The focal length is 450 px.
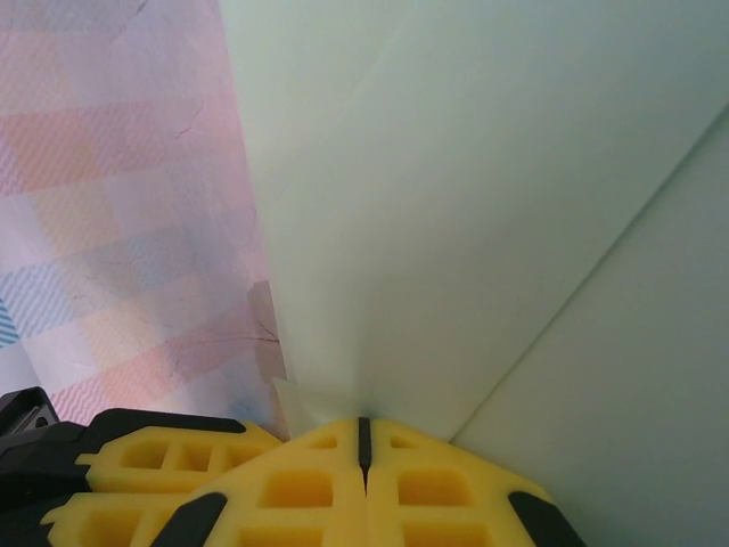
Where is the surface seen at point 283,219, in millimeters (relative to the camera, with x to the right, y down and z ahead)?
(-15, -11, 89)

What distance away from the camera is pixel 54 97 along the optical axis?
15.5 cm

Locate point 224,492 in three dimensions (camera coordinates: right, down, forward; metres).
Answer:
(-0.019, 0.031, 0.063)

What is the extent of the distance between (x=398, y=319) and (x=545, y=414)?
0.088ft

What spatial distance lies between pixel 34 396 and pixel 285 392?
0.283ft

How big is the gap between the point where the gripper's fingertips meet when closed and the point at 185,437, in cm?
5.2

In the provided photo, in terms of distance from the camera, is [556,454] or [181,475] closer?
[556,454]

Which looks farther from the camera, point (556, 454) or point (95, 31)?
point (95, 31)

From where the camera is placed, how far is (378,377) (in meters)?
0.086

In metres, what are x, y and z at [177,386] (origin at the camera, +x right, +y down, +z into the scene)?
(-0.072, 0.044, 0.176)

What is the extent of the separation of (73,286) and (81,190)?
0.294 ft

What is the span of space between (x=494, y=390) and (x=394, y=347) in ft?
0.063

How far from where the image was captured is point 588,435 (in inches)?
2.38

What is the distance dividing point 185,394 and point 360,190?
13.5 cm

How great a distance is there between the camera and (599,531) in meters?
0.065

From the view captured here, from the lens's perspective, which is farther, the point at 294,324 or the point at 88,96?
the point at 88,96

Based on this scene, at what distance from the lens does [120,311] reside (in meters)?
0.193

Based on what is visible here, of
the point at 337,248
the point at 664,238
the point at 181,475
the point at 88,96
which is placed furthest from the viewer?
the point at 88,96

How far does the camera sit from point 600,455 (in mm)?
60

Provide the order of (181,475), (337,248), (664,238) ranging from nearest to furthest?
(664,238) → (337,248) → (181,475)

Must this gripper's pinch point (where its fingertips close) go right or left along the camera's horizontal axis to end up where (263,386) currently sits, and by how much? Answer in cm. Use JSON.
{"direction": "left", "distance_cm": 2.8}

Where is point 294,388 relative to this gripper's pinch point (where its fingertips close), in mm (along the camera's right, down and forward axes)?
(-17, -7, 17)

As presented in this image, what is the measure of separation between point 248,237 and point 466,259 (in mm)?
55

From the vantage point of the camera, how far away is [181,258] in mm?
130

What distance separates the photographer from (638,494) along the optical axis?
5.9 centimetres

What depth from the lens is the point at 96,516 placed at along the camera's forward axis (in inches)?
3.53

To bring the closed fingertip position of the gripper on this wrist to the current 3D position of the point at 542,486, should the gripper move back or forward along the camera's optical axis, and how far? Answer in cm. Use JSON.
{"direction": "back", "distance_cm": 2.4}
